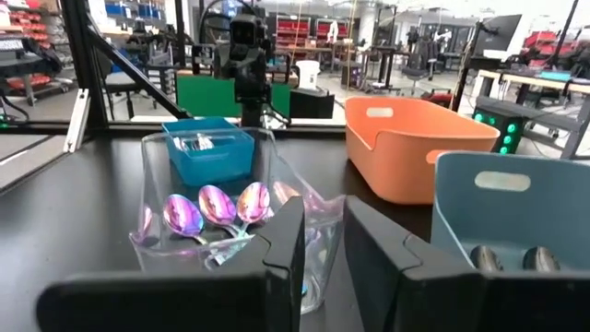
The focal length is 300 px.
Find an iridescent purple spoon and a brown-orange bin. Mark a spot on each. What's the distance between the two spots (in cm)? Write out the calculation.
Iridescent purple spoon: pixel (253, 204), depth ≈ 40.2 cm
Brown-orange bin: pixel (404, 141), depth ≈ 41.1 cm
Offset in the image plane ≈ 22.5 cm
Depth offset = 41.1 − 40.2 = 0.9 cm
Distance = √(offset in the image plane² + depth offset²) = √(22.5² + 0.9²) = 22.5 cm
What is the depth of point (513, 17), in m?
3.10
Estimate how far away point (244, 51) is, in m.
0.54
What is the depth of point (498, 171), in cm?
34.5
